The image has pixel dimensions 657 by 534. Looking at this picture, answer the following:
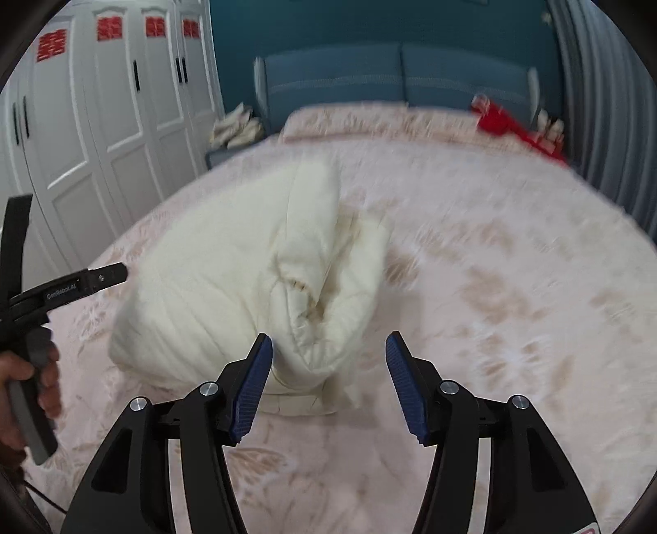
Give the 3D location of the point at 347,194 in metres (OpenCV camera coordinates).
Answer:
(0.036, -0.179, 0.536)

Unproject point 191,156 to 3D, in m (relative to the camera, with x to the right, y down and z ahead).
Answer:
(-0.963, -0.830, 1.430)

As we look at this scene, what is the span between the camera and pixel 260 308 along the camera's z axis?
0.472 ft

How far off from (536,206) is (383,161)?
0.478 metres

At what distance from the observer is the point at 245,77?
141.8 centimetres

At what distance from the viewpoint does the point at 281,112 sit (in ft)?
4.547

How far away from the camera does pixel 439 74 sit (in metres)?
1.081

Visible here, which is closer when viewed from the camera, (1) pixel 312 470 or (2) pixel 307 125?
(1) pixel 312 470

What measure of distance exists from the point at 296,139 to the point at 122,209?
99.2 centimetres

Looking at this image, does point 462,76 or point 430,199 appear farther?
point 462,76

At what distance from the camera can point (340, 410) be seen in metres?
0.190

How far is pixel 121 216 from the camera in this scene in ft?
3.162

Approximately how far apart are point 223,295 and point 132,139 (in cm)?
146.9

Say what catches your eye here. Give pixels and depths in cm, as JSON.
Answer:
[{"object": "pink butterfly-print bedspread", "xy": [513, 288], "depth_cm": 27.0}]

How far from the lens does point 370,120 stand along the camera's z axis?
3.535ft

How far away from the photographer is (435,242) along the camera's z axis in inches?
14.34

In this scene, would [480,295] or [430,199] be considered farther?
[430,199]

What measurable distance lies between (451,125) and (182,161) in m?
1.619
